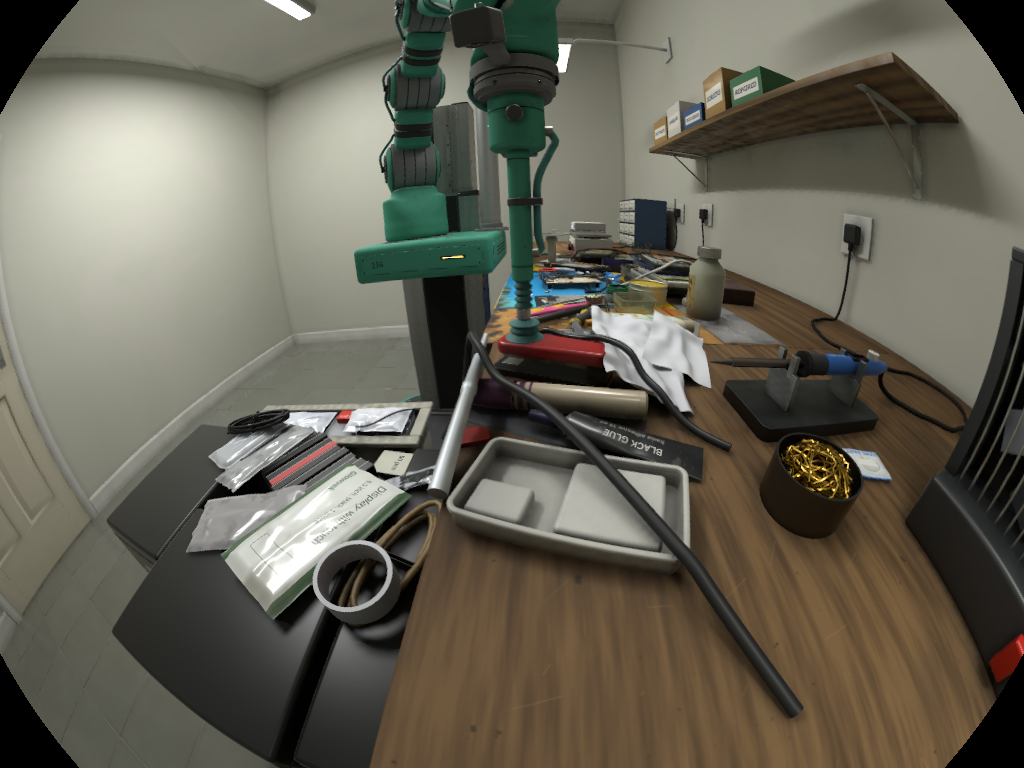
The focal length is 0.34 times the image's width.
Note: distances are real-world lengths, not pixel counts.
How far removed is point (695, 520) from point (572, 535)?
6.7cm

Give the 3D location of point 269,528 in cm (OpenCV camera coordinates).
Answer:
(-23.2, 13.8, 25.8)

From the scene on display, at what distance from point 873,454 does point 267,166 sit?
3.646 metres

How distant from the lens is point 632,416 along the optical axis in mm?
225

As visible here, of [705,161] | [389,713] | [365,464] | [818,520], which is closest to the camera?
[389,713]

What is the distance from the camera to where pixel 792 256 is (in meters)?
0.623

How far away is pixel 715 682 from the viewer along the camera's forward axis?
0.077 meters

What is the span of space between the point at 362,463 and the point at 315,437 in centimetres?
11.2

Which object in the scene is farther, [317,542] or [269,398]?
[269,398]

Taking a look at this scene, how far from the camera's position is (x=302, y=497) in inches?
12.10

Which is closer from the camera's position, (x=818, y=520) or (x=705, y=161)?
(x=818, y=520)

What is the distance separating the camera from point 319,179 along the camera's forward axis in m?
2.174

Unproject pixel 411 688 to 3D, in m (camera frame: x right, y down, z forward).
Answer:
(-0.036, 0.108, 0.087)

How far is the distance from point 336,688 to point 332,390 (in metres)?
2.059

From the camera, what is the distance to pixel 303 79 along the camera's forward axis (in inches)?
68.03

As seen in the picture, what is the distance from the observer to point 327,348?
266.1 centimetres

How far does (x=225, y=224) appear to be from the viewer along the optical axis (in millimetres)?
1798

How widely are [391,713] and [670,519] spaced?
0.149 meters

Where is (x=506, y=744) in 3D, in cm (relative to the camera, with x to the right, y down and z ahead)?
(-0.2, 11.6, 6.9)

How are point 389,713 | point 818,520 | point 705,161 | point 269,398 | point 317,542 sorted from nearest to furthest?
point 389,713, point 818,520, point 317,542, point 705,161, point 269,398

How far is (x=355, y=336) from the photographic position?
2785 mm

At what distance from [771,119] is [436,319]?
3.433ft

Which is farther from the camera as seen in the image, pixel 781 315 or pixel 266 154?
pixel 266 154
